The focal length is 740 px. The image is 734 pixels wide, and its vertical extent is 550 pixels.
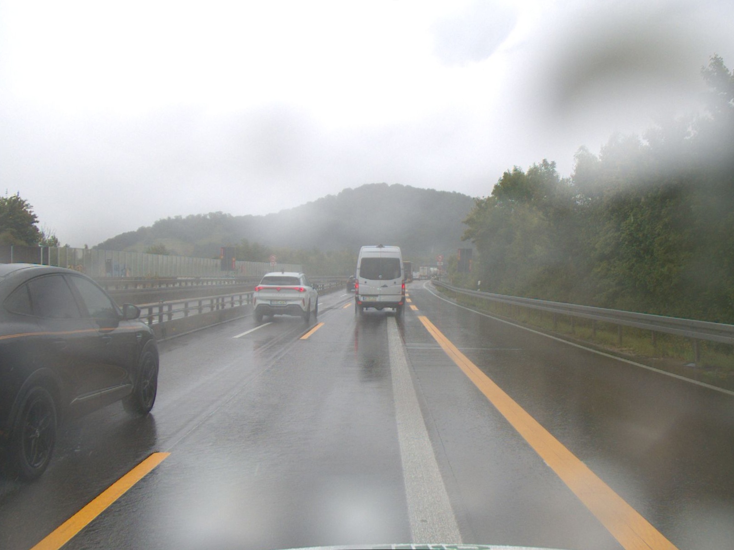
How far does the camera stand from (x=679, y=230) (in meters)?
22.7

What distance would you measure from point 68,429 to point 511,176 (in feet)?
182

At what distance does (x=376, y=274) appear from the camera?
92.6 ft

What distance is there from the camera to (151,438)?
23.1 feet

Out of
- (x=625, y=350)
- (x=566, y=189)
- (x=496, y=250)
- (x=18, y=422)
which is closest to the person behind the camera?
(x=18, y=422)

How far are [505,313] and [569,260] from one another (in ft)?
22.6

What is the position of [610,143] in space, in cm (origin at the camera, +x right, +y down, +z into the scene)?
(1206, -620, 3619)

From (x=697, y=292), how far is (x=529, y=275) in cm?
2302

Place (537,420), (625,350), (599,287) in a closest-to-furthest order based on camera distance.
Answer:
(537,420) < (625,350) < (599,287)

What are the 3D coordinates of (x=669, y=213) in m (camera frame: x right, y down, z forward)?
(9.60, -1.87, 23.24)

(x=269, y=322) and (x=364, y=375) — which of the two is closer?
(x=269, y=322)

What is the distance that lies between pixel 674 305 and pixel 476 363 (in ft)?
39.3

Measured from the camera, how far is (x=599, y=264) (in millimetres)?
29988

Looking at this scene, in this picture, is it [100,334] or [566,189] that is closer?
[100,334]

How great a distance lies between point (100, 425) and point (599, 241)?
26475 mm

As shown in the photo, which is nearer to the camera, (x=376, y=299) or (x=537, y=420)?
(x=537, y=420)

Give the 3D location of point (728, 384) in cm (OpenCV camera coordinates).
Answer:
(543, 157, 1095)

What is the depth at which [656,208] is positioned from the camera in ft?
81.1

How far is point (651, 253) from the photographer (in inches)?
971

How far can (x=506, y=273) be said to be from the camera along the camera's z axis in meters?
52.4

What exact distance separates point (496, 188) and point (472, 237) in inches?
219

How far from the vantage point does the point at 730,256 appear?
19.1 meters

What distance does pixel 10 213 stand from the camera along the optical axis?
252ft
